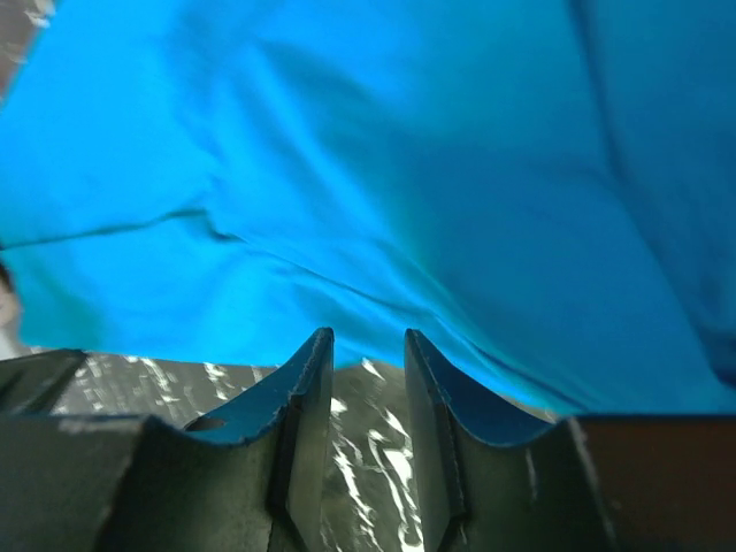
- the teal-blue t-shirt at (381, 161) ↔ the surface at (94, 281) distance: 12.1 in
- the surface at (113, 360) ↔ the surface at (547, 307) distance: 16.6 in
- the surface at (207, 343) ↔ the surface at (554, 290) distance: 9.2 in
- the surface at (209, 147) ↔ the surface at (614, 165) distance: 6.9 in
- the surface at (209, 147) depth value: 8.5 in
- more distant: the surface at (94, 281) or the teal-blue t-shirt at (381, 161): the surface at (94, 281)
